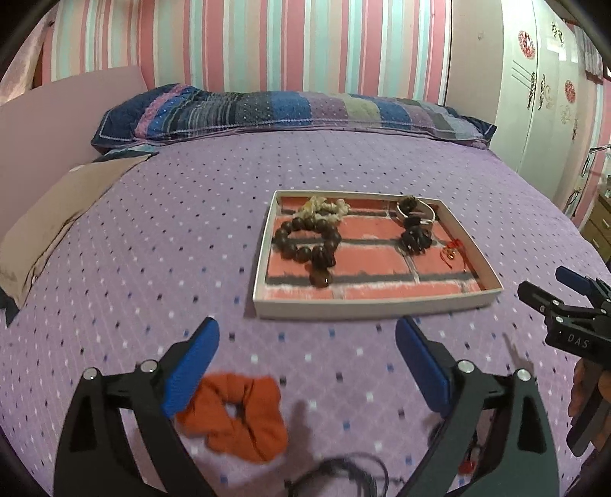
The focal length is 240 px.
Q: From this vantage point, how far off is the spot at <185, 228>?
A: Around 38.3 centimeters.
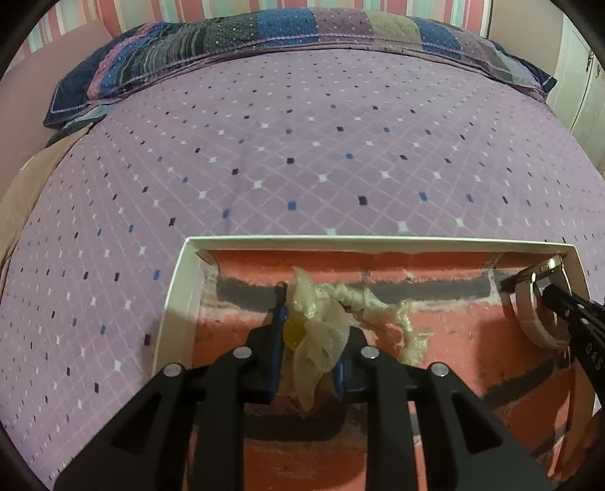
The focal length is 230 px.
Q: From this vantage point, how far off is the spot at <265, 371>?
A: Around 7.1 centimeters.
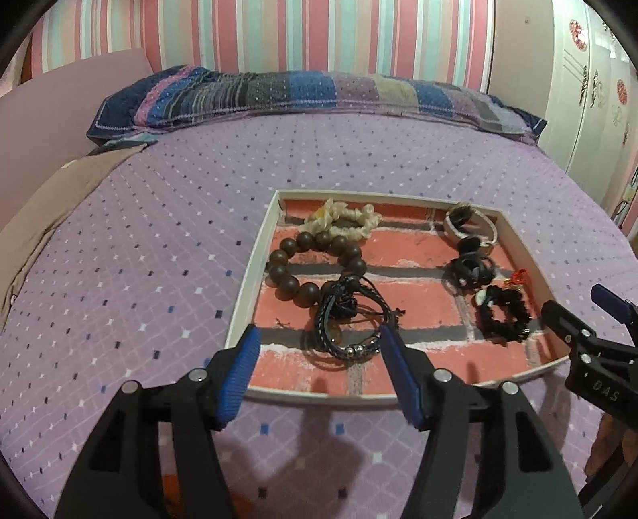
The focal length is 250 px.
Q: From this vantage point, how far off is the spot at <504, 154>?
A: Around 62.3 centimeters.
